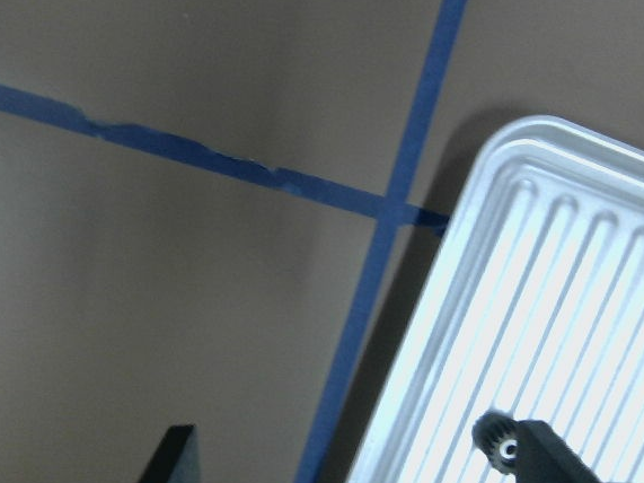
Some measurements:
Estimate the real-world distance between point (x=373, y=68) and point (x=398, y=213). No need to be exact.
0.06m
Could you tell me how far apart point (x=414, y=117) and point (x=229, y=31) really are? No need to be exact.
0.08m
How far back from the lens is point (x=398, y=213)? No need to be exact.
0.22m
